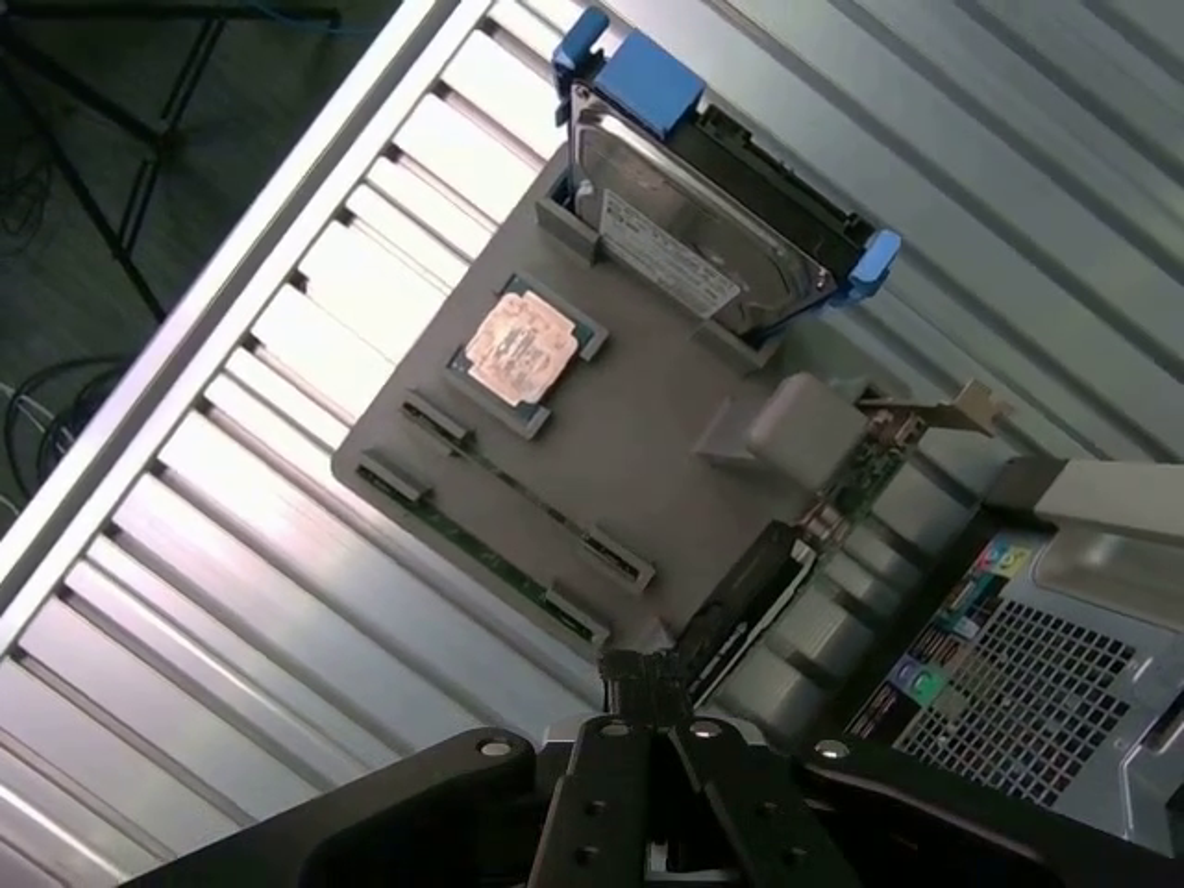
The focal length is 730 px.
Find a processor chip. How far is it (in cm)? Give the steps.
Location: (520, 350)
Opposite edges: (489, 391), (553, 305)
Apparent size = √((553 − 489)² + (391 − 305)²) = 107 px
True size ≈ 5.1 cm
Distance from the camera = focal length × true size ÷ apparent size = 730 × 5.1 ÷ 107 = 34.8 cm
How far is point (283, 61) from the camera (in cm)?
118.9
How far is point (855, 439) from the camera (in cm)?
22.7
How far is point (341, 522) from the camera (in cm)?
36.9
